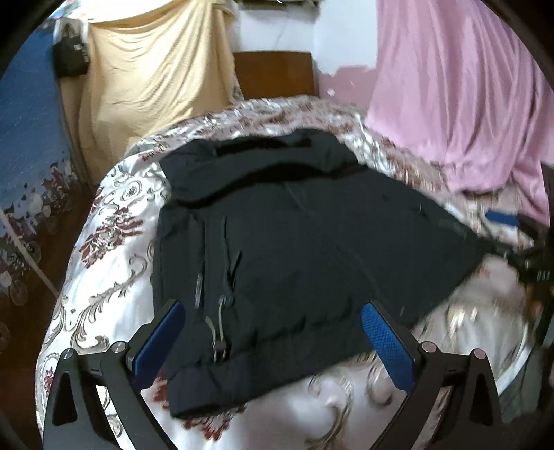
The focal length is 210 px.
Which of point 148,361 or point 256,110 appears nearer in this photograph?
point 148,361

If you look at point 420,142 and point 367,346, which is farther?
point 420,142

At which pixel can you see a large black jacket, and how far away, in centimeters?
(294, 242), 26.5 centimeters

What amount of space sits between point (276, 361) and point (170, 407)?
0.312 feet

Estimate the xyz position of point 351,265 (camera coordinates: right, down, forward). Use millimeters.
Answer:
(92, 28, 240)

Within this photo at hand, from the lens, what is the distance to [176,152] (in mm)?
505

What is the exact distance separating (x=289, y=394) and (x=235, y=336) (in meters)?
0.065

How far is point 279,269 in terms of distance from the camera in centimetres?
22.5

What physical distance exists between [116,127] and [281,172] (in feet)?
3.899

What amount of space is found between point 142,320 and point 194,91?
1379mm

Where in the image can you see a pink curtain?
(467, 97)

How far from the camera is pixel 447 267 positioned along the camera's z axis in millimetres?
212

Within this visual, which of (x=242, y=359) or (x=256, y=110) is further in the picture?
(x=256, y=110)

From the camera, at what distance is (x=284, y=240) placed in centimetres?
26.7

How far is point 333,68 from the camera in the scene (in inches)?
51.29

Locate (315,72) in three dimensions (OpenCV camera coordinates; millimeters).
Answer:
(395, -1597, 1524)

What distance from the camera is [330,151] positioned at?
48.1cm

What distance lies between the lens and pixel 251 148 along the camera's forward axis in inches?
18.31

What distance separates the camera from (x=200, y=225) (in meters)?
0.310
